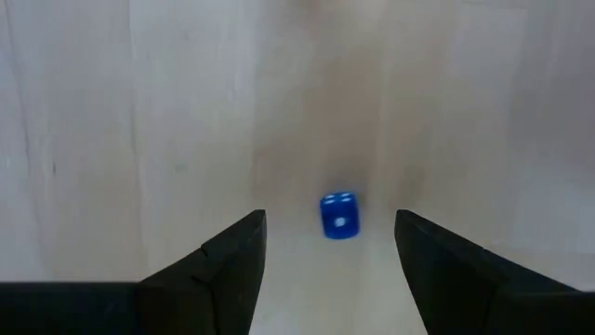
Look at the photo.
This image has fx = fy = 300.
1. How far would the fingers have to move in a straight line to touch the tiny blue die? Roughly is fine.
The gap is 1 centimeter.
